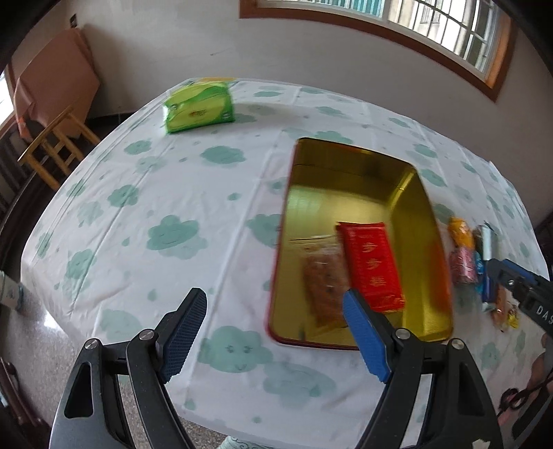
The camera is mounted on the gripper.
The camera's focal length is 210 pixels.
(1) Distance of the red packet at pixel 372,264 from the lens?
(1) 345 mm (2) 203 mm
Solution: 2
(2) the depth at the spot at 327,128?
(1) 360 mm (2) 110 mm (3) 199 mm (4) 651 mm
Solution: 1
(3) which one is more distant the gold tin at pixel 356,151 or the green tissue pack at pixel 199,109
(1) the green tissue pack (2) the gold tin
Solution: 1
(4) Check whether the spot at 278,72 lies at a greater depth than the spot at 333,231.
(1) Yes (2) No
Solution: 1
